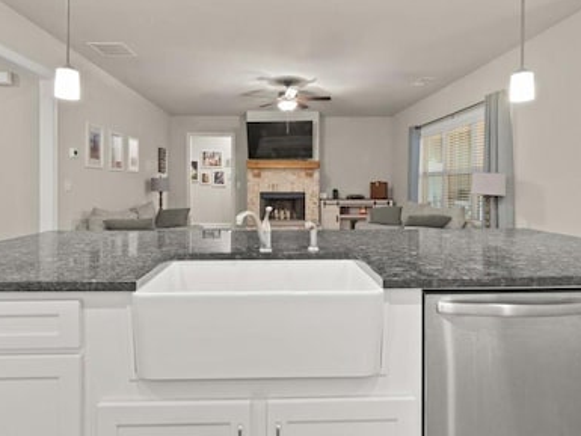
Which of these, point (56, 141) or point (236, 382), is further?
point (56, 141)

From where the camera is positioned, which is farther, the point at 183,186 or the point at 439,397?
the point at 183,186

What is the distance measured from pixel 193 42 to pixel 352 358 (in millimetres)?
4303

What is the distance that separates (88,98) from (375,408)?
535 centimetres

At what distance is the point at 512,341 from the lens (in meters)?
1.48

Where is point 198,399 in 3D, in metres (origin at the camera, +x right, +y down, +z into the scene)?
(-0.26, 0.51, 1.46)

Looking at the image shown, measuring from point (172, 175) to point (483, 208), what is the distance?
5987 millimetres

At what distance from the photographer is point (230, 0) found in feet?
12.8

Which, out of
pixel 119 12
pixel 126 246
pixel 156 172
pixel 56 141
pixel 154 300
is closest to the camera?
pixel 154 300

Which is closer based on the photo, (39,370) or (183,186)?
(39,370)

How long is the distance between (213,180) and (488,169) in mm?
6319

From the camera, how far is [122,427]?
56.7 inches

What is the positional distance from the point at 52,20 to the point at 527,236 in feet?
13.4

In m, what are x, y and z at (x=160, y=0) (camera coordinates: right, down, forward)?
(-0.99, -1.66, 3.91)

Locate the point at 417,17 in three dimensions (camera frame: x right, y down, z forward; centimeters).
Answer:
(106, -168, 427)

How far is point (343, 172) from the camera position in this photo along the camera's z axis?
10.1m

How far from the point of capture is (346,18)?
4.29m

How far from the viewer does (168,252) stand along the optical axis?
198 cm

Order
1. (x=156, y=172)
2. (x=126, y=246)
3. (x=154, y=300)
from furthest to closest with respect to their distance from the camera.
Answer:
(x=156, y=172)
(x=126, y=246)
(x=154, y=300)

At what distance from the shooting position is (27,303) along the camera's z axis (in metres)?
1.43

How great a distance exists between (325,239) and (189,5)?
2.55m

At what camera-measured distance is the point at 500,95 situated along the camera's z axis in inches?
216

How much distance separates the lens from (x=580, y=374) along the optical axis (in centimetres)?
149
